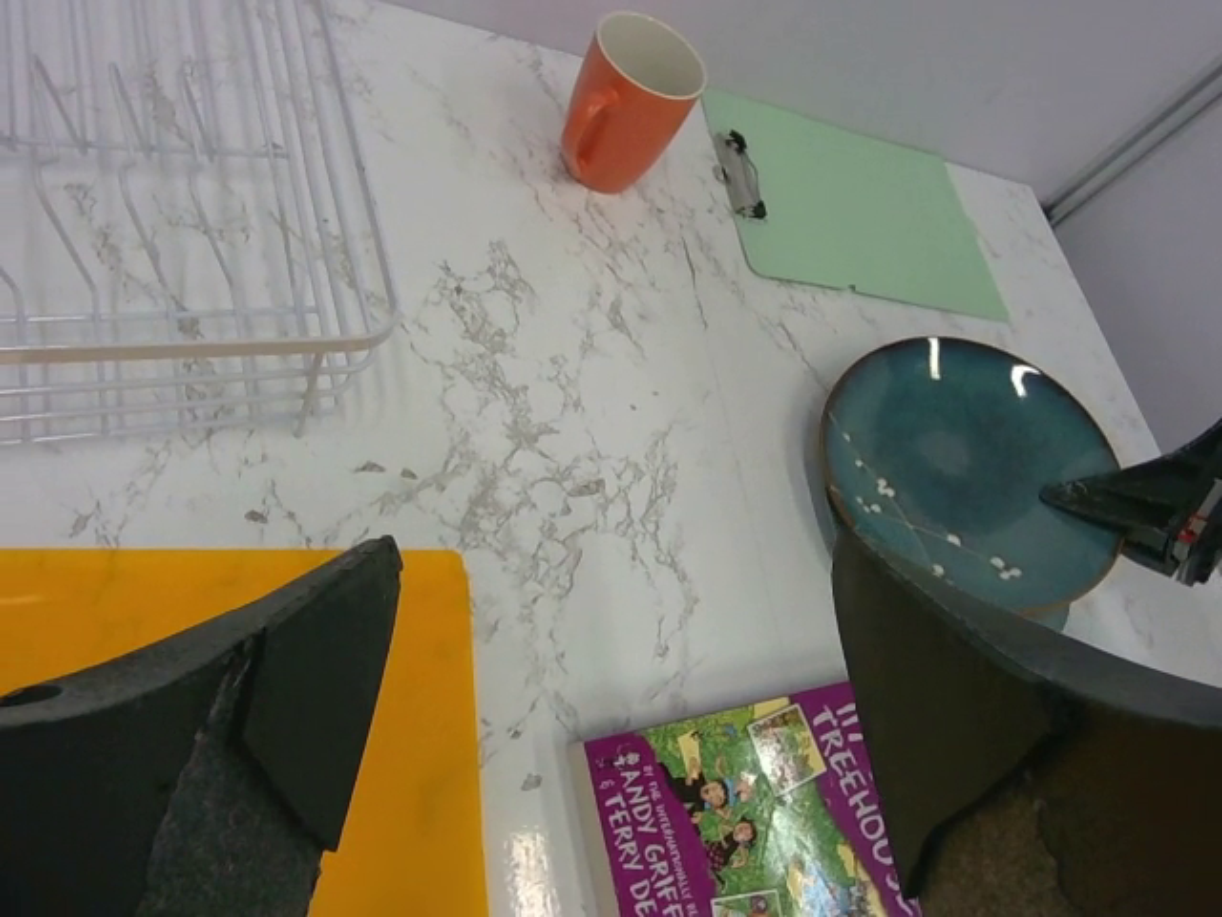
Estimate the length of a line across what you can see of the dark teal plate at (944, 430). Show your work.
Real size: about 22.7 cm
Edges: (835, 390), (1118, 542)
Size in pixels = sqrt((1118 - 835)^2 + (542 - 390)^2) = 321 px
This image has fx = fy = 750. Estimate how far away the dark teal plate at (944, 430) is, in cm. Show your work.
Depth = focal length * real size / size in pixels = 750 * 22.7 / 321 = 53.0 cm
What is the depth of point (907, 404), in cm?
56.7
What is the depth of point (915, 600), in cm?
10.6
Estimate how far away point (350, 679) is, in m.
0.12
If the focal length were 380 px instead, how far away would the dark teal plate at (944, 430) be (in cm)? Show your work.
Depth = focal length * real size / size in pixels = 380 * 22.7 / 321 = 26.9 cm
